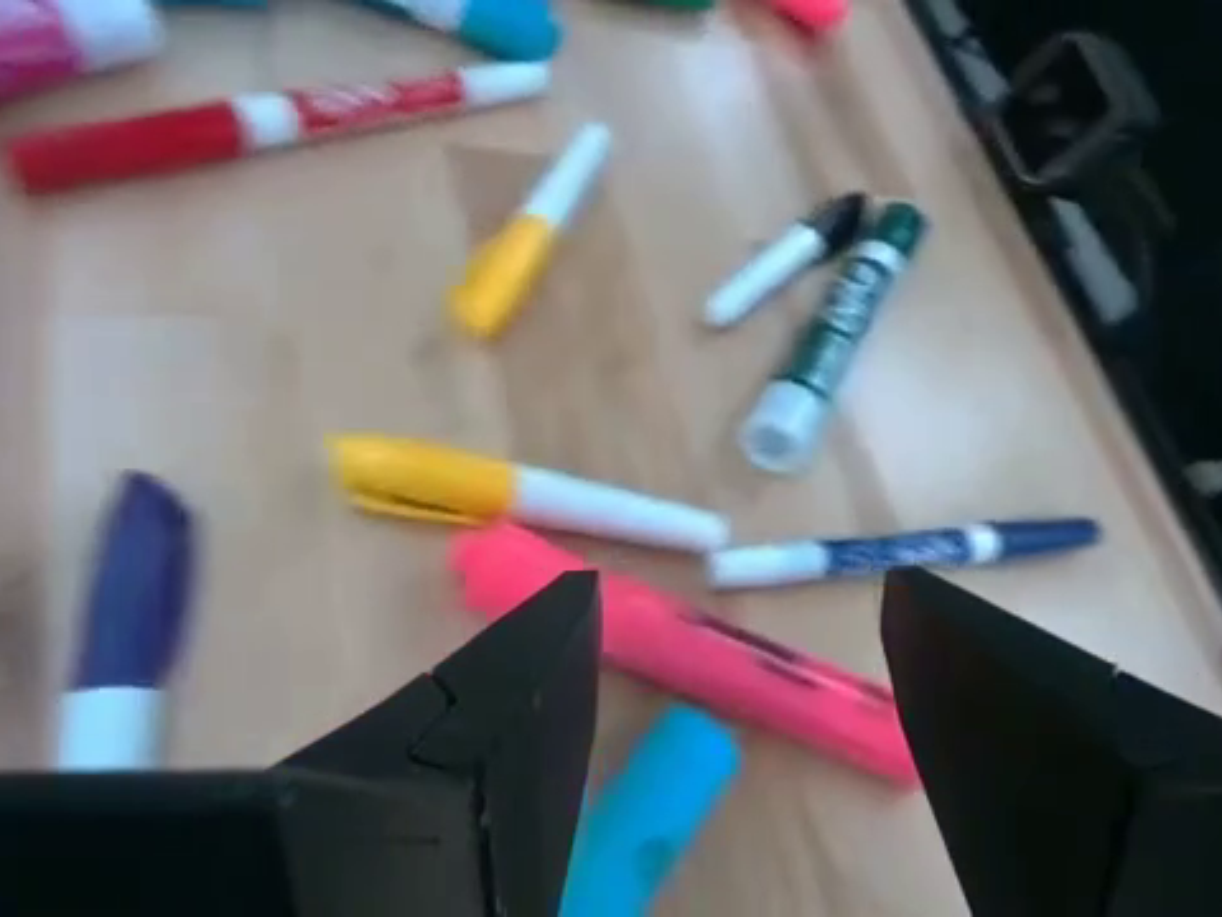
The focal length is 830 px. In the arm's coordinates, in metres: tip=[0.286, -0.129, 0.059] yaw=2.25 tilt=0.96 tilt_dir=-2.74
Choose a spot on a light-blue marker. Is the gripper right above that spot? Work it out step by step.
Light-blue marker: at (647, 816)
Spot straight below the gripper: (595, 739)
Offset right in the image ≈ 0.007 m
Offset up in the image ≈ -0.016 m
Image right, in the arm's axes = (cos(yaw), sin(yaw)) = (cos(2.25), sin(2.25)) = (-0.628, 0.778)
Image up, in the arm's axes = (-sin(yaw), cos(yaw)) = (-0.778, -0.628)
Move = offset right × image right + offset up × image up = 0.007 × (-0.628, 0.778) + (-0.016) × (-0.778, -0.628) = (0.008, 0.015) m
Target = tip + move = (0.286, -0.129) + (0.008, 0.015) = (0.294, -0.114) m
Distance to move = √(0.008² + 0.015²) = 0.017 m
Lined up (within 0.02 m)? 0.017 < 0.02, so yes
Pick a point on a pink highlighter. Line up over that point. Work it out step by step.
Pink highlighter: at (721, 655)
Spot straight below the gripper: (595, 739)
Offset right in the image ≈ 0.022 m
Offset up in the image ≈ 0.016 m
Image right, in the arm's axes = (cos(yaw), sin(yaw)) = (cos(2.25), sin(2.25)) = (-0.628, 0.778)
Image up, in the arm's axes = (-sin(yaw), cos(yaw)) = (-0.778, -0.628)
Move = offset right × image right + offset up × image up = 0.022 × (-0.628, 0.778) + 0.016 × (-0.778, -0.628) = (-0.026, 0.007) m
Target = tip + move = (0.286, -0.129) + (-0.026, 0.007) = (0.260, -0.122) m
Distance to move = √((-0.026)² + 0.007²) = 0.027 m
Lined up to begin with (within 0.02 m)? 0.027 ≥ 0.02, so no
